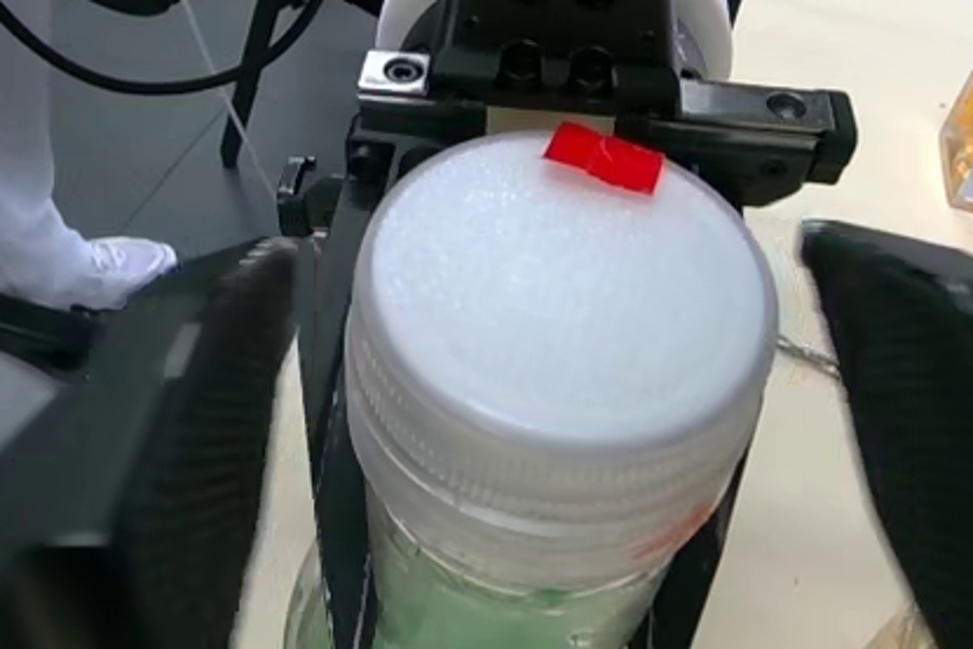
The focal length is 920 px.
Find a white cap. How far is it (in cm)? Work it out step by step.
Pixel: (561, 350)
Edges: (352, 316), (755, 415)
Size in pixels = sqrt((755 - 352)^2 + (415 - 316)^2) = 415 px
True size: about 3.8 cm
Distance = focal length * true size / size in pixels = 920 * 3.8 / 415 = 8.4 cm
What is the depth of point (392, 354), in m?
0.081
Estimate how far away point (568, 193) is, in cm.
9.6
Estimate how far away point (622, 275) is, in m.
0.089
